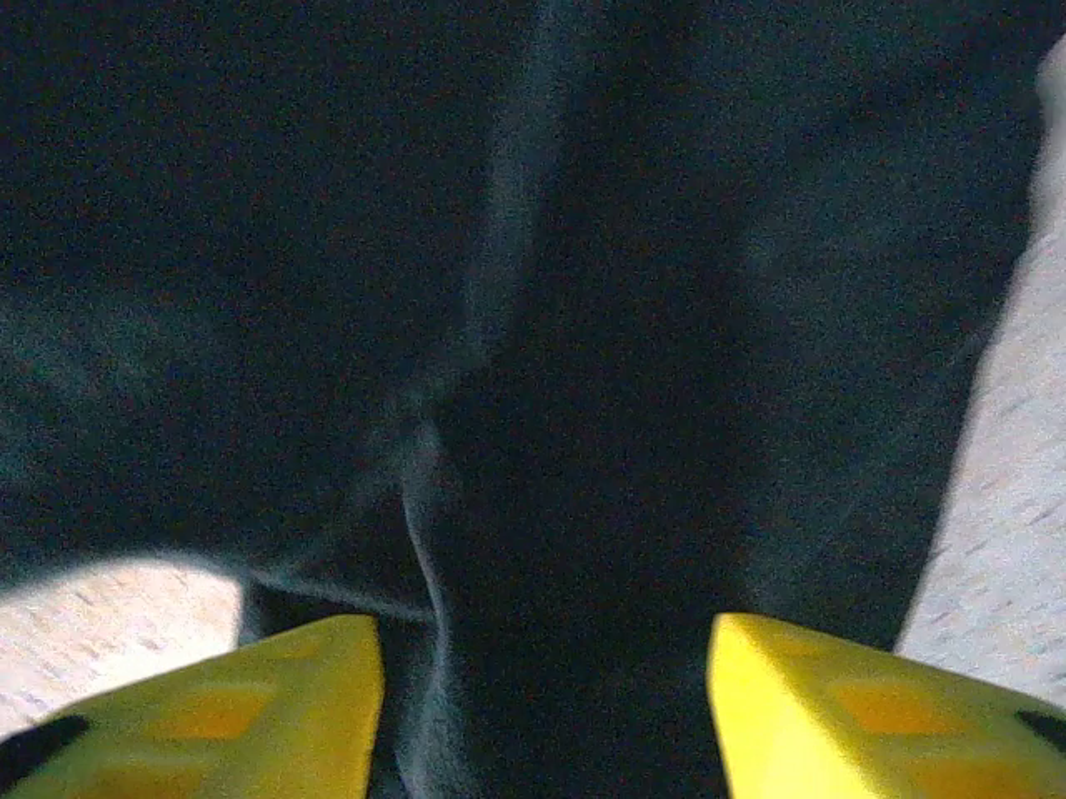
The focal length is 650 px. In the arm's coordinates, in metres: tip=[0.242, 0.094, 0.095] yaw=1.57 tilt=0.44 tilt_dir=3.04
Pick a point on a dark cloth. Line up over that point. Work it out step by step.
Dark cloth: pixel (545, 333)
Where the gripper would land: (531, 538)
Gap right in the picture: about 0.005 m
Gap up in the picture: about 0.051 m
Picture right, in the arm's axes = (cos(yaw), sin(yaw)) = (cos(1.57), sin(1.57)) = (0.001, 1.000)
Picture up, in the arm's axes = (-sin(yaw), cos(yaw)) = (-1.000, 0.001)
Move = gap right * picture right + gap up * picture up = 0.005 * (0.001, 1.000) + 0.051 * (-1.000, 0.001) = (-0.051, 0.005) m
New position = tip + move = (0.242, 0.094) + (-0.051, 0.005) = (0.191, 0.099) m
Length of the move = sqrt((-0.051)^2 + 0.005^2) = 0.051 m
Already lined up (within 0.02 m)? 0.051 >= 0.02, so no
